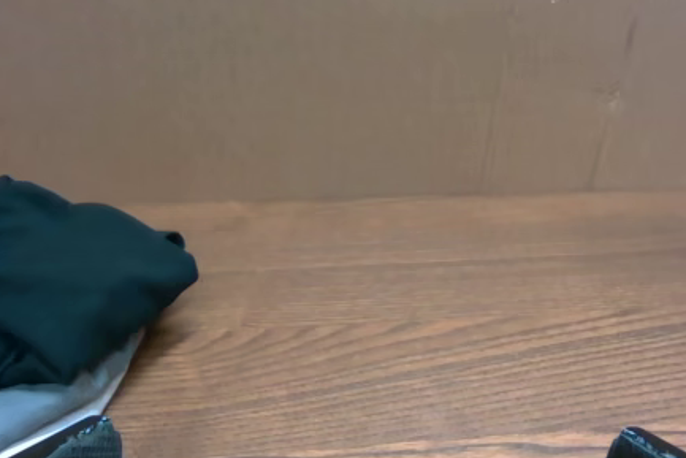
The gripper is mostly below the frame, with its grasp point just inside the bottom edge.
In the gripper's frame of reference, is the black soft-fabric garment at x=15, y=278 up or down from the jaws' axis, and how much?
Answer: 5.5 cm down
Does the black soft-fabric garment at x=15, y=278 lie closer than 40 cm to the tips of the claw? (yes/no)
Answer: Yes
